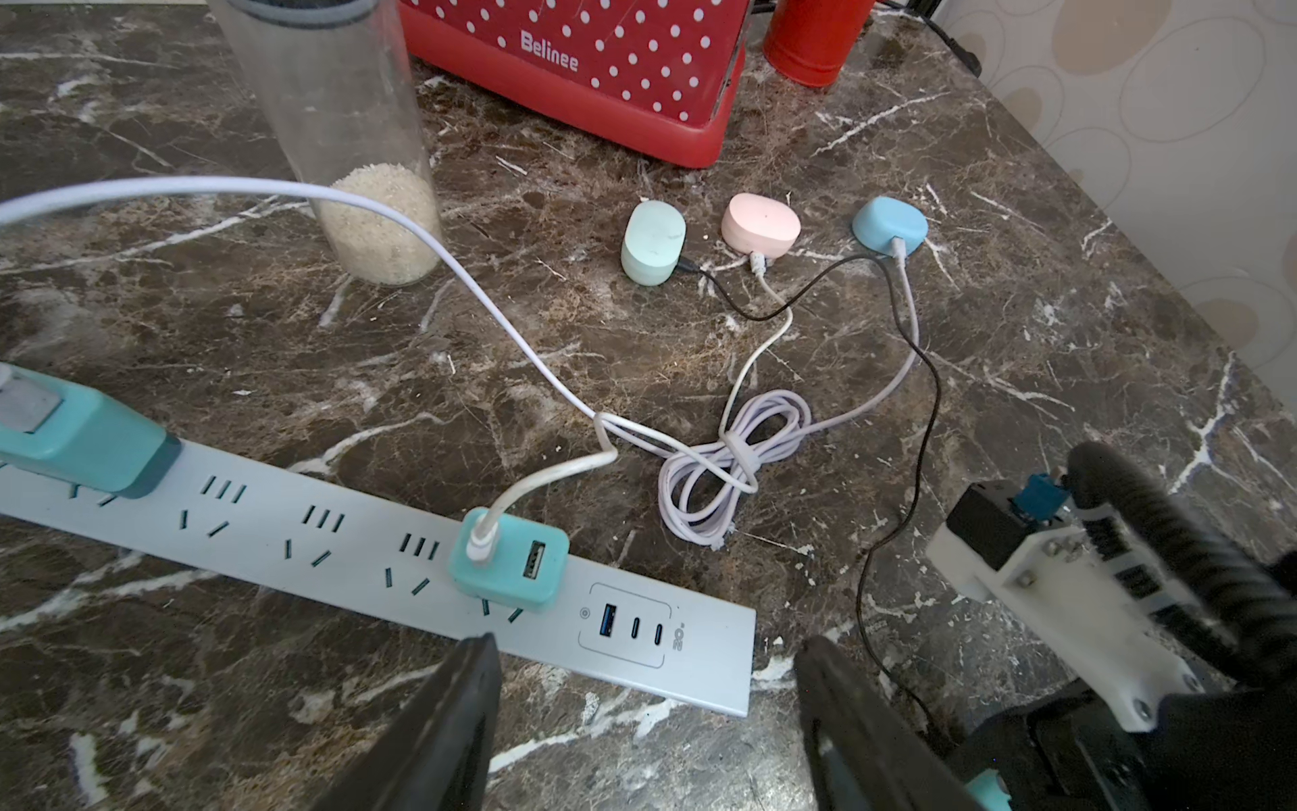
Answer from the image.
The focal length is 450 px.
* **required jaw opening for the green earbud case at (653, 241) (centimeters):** 4
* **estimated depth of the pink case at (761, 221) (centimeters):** 34
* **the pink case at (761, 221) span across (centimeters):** 4
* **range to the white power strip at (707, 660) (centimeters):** 21
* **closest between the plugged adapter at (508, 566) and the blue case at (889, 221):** plugged adapter
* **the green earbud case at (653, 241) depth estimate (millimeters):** 310
